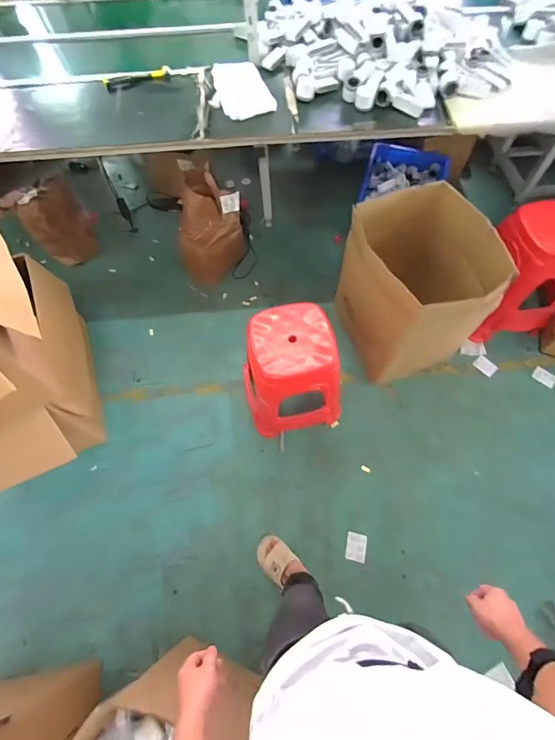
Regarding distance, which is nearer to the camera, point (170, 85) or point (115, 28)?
point (170, 85)

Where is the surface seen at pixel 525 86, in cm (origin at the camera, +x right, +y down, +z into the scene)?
(86.3, -98.9, 122.9)

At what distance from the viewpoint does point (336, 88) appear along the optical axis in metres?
1.257

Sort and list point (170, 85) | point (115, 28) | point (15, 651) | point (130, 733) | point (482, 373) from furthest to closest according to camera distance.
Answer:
point (115, 28)
point (482, 373)
point (170, 85)
point (15, 651)
point (130, 733)

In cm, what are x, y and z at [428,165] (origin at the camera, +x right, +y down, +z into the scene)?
(79.5, -108.0, 187.3)

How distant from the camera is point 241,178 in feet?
6.946

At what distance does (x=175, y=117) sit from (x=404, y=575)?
200.1cm

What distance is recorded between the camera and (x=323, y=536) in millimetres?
1404

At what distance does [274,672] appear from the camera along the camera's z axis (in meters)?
0.545

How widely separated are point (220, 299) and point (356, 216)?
0.825 metres

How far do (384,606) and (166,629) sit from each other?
0.768m

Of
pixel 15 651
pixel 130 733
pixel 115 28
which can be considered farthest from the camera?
pixel 115 28

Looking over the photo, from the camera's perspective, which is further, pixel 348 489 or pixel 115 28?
pixel 115 28

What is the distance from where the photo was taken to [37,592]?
1.500 metres

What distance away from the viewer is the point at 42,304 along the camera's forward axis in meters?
1.333

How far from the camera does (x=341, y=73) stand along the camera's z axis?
1.259 metres

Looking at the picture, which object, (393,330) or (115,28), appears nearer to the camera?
(393,330)

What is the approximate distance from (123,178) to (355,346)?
1.762 metres

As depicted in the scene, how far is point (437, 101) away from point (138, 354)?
161.4 centimetres

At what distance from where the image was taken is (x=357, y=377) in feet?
5.146

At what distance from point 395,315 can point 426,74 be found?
0.833 m

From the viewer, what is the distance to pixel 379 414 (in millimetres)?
1603

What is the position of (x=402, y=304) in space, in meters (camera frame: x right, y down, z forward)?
(0.460, -0.244, 1.315)
